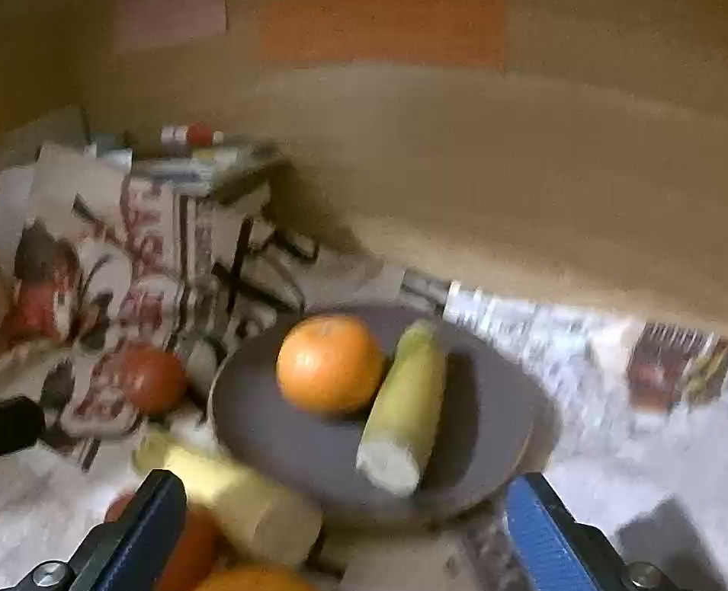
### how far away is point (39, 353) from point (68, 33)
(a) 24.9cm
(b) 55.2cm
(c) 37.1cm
c

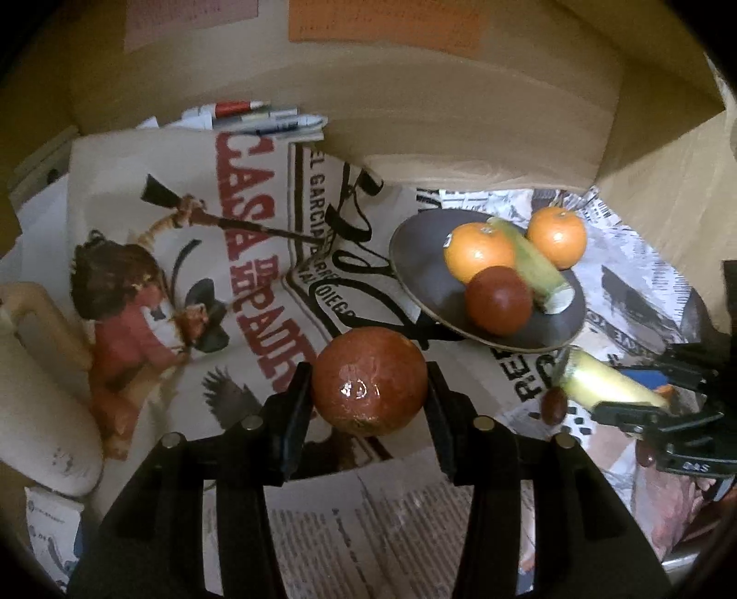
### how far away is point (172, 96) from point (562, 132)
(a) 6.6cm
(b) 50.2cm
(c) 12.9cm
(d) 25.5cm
b

